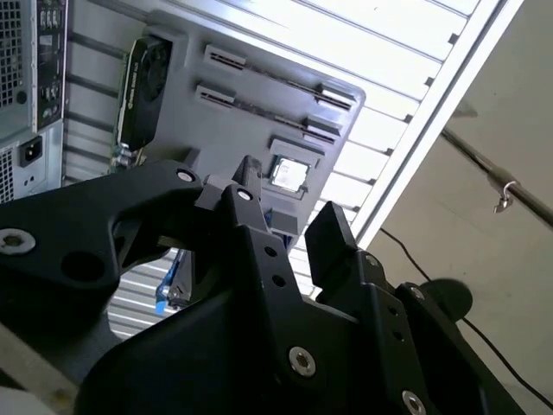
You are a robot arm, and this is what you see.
1. How far would I have to move to get from the ram at column 278, row 79 to pixel column 326, row 207 in a straight line? Report lengths in centimeters.
21.3 centimeters
2. Tell me if the ram at column 278, row 79 is beyond 20 centimeters from the camera. (Y/N)
Y
3. farther from camera: pixel column 47, row 382 or pixel column 99, row 170?
pixel column 99, row 170
4. Work out which of pixel column 518, row 368 and pixel column 326, row 207 is closer to the camera.
pixel column 326, row 207
5. Work out how far pixel column 501, row 367 is from the camera's viewpoint. Report lengths in centimeters.
189.9 centimeters
